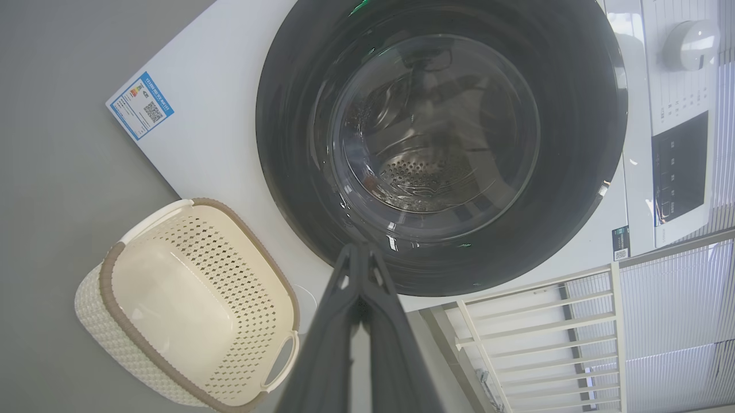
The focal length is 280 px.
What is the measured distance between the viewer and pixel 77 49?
0.427 metres

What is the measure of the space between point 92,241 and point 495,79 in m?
0.579

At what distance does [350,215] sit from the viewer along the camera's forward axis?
444mm

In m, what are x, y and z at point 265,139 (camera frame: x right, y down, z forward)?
(-0.139, -0.083, 0.381)

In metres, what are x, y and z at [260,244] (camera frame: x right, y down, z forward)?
(-0.179, 0.075, 0.474)

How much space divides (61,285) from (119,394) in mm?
155

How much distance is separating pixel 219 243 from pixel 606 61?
58.0 centimetres

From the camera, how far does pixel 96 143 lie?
41.4 cm

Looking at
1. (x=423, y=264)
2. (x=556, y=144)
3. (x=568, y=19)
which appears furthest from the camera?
(x=423, y=264)

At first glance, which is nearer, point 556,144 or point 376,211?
point 556,144

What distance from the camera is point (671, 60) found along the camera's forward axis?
11.84 inches

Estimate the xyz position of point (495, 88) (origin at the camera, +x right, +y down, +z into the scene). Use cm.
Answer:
(16.5, -14.4, 35.4)

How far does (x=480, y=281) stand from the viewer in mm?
438

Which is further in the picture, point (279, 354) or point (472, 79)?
point (279, 354)

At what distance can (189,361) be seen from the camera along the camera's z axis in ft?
1.406

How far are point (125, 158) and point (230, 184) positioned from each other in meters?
0.177

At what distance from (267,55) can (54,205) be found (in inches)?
13.32

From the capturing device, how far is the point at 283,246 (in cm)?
51.2

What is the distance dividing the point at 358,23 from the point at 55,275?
47.3 cm

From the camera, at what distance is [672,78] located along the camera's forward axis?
1.016ft

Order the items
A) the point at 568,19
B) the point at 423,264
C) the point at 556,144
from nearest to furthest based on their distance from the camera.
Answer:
the point at 568,19, the point at 556,144, the point at 423,264

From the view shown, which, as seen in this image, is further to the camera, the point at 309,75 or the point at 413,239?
the point at 413,239

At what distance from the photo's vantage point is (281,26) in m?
0.321
